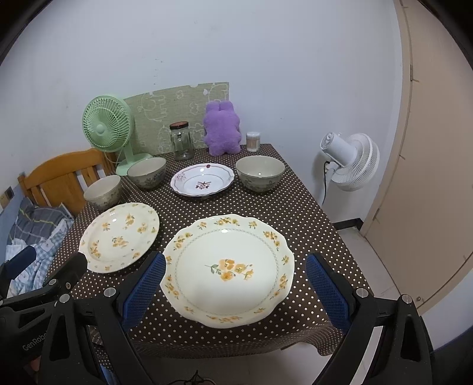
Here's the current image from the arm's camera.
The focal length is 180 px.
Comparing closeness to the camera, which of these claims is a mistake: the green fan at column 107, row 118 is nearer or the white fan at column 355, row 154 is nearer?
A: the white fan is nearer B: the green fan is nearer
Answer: A
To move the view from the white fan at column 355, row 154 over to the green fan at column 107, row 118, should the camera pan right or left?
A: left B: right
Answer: A
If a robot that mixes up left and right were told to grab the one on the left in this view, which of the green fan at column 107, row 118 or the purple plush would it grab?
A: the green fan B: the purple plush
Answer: B
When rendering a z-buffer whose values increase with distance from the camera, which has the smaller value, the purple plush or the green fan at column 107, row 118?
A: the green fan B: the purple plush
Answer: A
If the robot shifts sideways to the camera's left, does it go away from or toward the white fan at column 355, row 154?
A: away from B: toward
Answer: A
